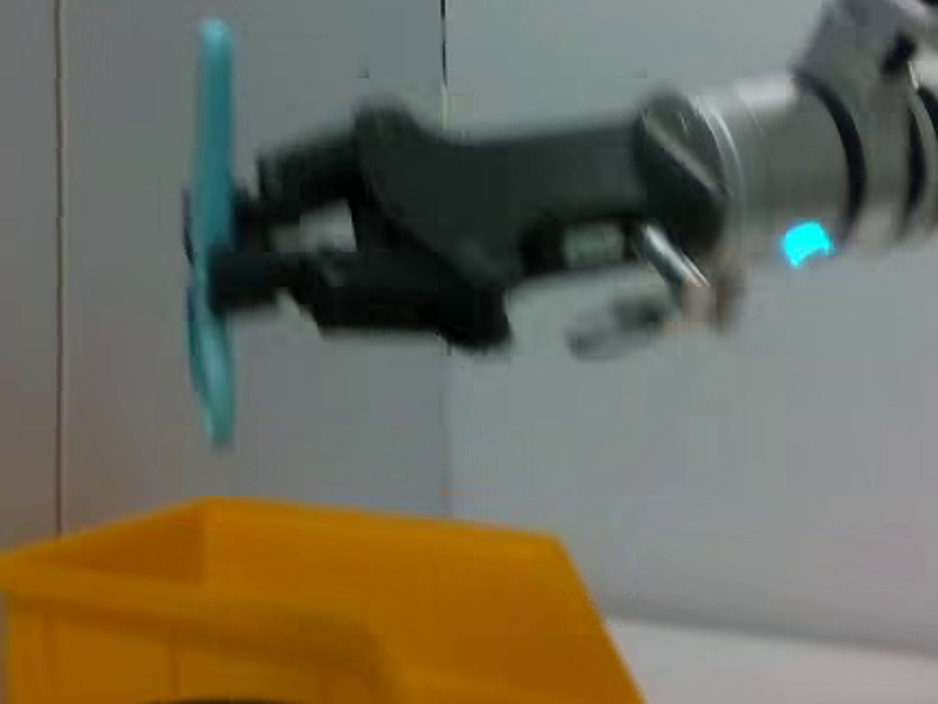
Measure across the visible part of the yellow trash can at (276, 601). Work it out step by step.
Actual span ~ 22.5 cm
Opposite edges: (7, 601), (589, 601)
Span in the image = 589 - 7 = 582 px
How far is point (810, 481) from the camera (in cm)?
81.8
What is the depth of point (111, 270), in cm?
62.1
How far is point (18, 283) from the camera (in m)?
0.568
